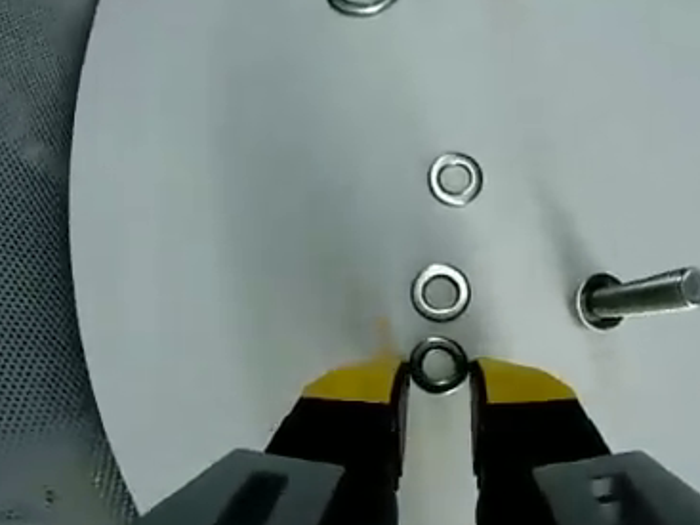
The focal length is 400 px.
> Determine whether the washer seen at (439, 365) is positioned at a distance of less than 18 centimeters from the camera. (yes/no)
yes
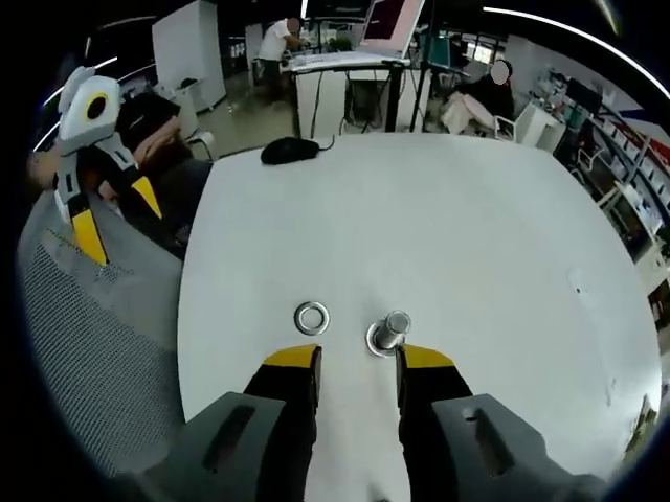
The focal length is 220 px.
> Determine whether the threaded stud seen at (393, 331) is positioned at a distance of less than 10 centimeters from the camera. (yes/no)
no
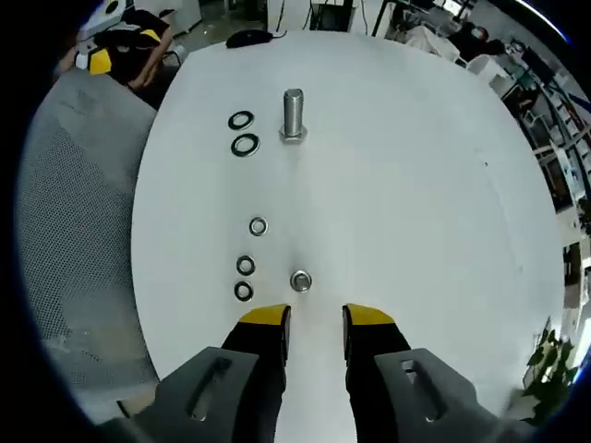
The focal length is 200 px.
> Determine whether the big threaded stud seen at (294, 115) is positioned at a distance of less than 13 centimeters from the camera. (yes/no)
no
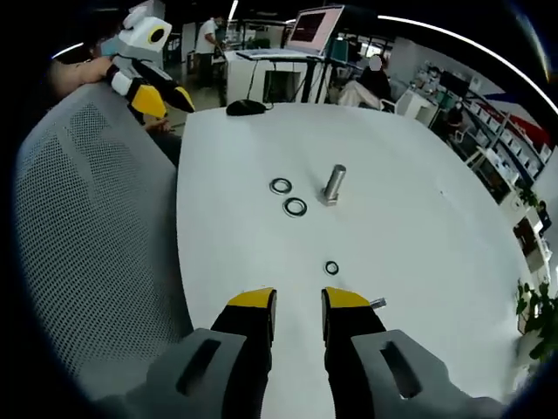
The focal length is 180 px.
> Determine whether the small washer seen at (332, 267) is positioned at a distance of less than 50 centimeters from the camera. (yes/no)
yes
